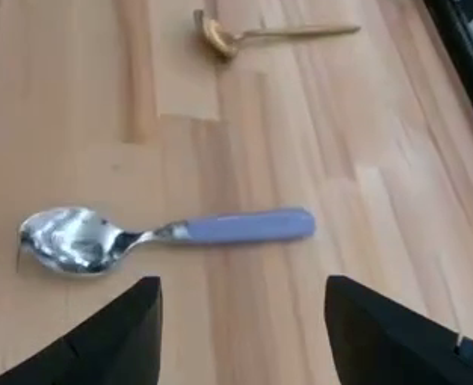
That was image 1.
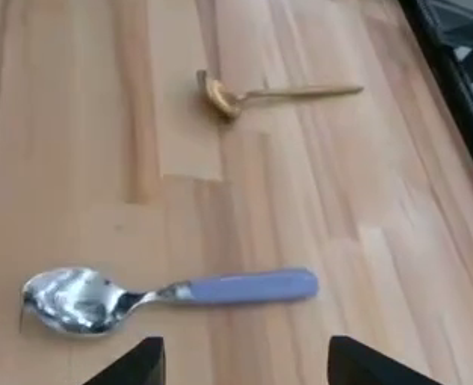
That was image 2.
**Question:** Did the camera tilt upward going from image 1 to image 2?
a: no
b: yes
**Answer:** b

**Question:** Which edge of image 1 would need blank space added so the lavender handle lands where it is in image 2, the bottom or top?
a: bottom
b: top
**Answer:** b

